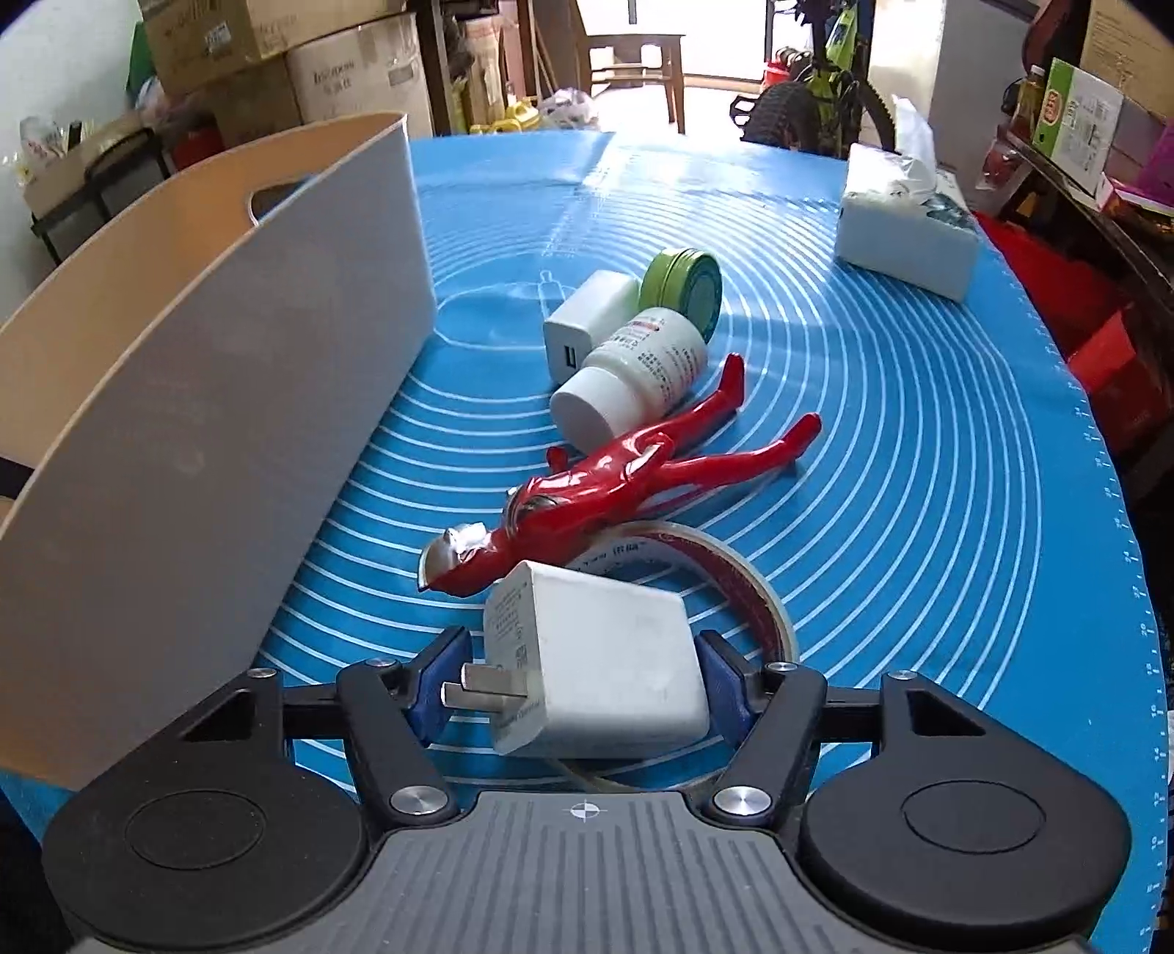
the bicycle near [817, 111]/the tissue pack near [907, 223] closer to camera: the tissue pack
the white bottle near [629, 382] est. width: 0.04 metres
